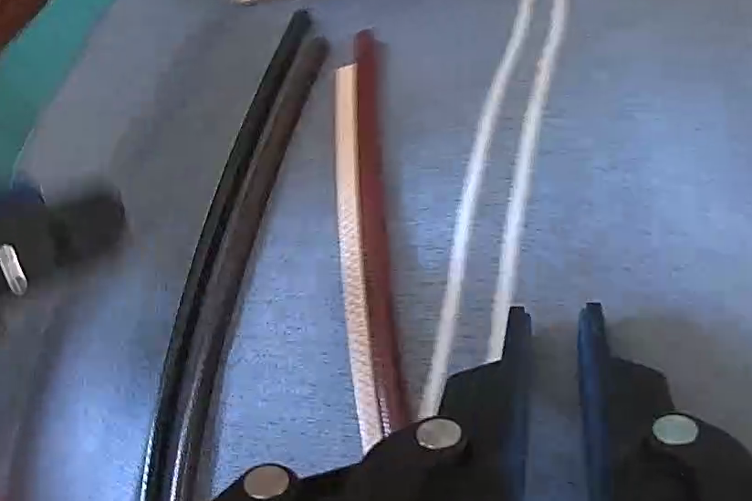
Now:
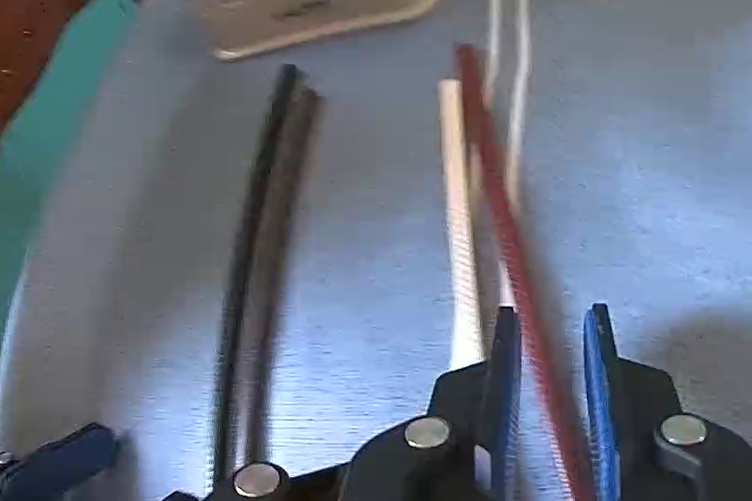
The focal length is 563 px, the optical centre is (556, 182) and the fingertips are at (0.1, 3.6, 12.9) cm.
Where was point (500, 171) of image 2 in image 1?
[512, 148]
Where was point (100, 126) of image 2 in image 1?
[101, 59]
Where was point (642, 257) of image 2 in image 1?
[654, 254]
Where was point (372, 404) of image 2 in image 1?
[341, 389]
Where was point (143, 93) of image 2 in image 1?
[150, 30]
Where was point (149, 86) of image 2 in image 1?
[156, 23]
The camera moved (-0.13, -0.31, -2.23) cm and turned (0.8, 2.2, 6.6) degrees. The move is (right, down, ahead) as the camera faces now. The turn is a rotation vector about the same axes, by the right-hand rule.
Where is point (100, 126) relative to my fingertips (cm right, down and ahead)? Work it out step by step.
In image 1: (101, 59)
Lens distortion: too large to triangulate
Depth ≈ 22.1 cm
Right of the camera ≈ -23.8 cm
Down from the camera ≈ -2.9 cm
From the fingertips = (right, down, depth) − fingertips = (-23.8, -2.9, 22.1) − (0.1, 3.6, 12.9) = (-23.9, -6.5, 9.2) cm
Would the fingertips close on that exact spot? no
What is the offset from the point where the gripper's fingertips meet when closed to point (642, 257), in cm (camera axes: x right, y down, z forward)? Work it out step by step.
In image 1: (654, 254)
Lens distortion: small
Without the rotation = (654, 254) rotated by (-0.8, -2.2, -6.6) degrees = (640, 251)
Shift in y = 251 − 257 = -6 px, too small to triangulate
Depth ≈ 16.1 cm
Right of the camera = (x − centre x) × depth ÷ focal length = (642 − 556) × 16.1 ÷ 563 = 2.5 cm
Down from the camera = (y − centre y) × depth ÷ focal length = (257 − 182) × 16.1 ÷ 563 = 2.1 cm
From the fingertips = (right, down, depth) − fingertips = (2.5, 2.1, 16.1) − (0.1, 3.6, 12.9) = (2.4, -1.5, 3.2) cm
Would the fingertips close on that exact spot? no
